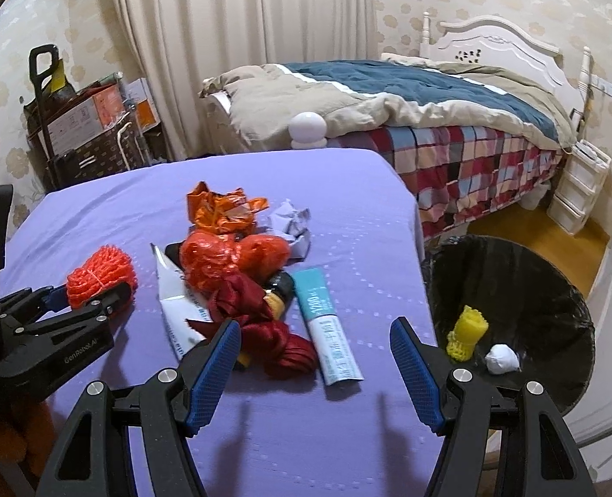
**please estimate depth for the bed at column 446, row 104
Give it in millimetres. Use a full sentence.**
In this image, the depth of the bed at column 446, row 104 is roughly 530mm.

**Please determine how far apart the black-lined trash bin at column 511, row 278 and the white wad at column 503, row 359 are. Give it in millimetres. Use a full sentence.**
Between the black-lined trash bin at column 511, row 278 and the white wad at column 503, row 359, the distance is 122mm.

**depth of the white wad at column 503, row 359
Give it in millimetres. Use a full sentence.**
Measured from the camera, the white wad at column 503, row 359 is 282mm away.

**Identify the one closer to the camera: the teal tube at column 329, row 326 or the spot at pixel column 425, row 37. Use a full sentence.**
Comparing how far the teal tube at column 329, row 326 and the spot at pixel column 425, row 37 are from the camera, the nearer is the teal tube at column 329, row 326.

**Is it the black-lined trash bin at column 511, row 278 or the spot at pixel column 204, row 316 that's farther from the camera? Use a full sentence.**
Of the black-lined trash bin at column 511, row 278 and the spot at pixel column 204, row 316, the camera is farther from the black-lined trash bin at column 511, row 278.

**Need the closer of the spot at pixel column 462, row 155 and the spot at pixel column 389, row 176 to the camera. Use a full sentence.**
Of the spot at pixel column 462, row 155 and the spot at pixel column 389, row 176, the shallower in depth is the spot at pixel column 389, row 176.

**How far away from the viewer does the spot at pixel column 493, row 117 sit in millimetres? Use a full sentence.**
The spot at pixel column 493, row 117 has a depth from the camera of 588mm.

